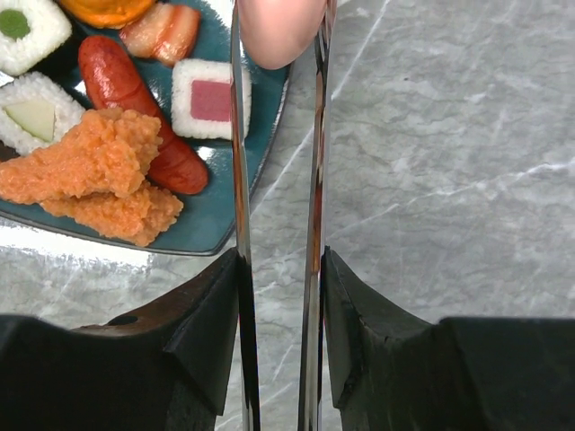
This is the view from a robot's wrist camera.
From the camera's viewpoint, the farther of the surface at (74,186) and the surface at (537,38) is the surface at (537,38).
Going straight from the surface at (276,325) to the surface at (196,152) covers 13.4 cm.
Looking through the camera, the surface at (91,316) is about 22.9 cm away.
Of the surface at (196,152) and the surface at (27,347), the camera is closer to the surface at (27,347).
In this photo, of the surface at (189,25) and the surface at (276,325), the more distant one is the surface at (276,325).
